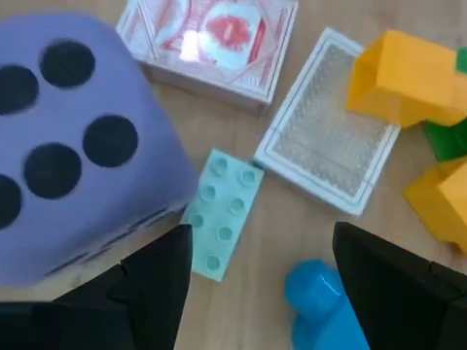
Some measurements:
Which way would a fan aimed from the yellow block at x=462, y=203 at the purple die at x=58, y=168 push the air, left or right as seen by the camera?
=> left
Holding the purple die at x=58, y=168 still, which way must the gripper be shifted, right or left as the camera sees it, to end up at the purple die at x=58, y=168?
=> left
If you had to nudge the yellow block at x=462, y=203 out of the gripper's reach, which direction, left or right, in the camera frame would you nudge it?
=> right
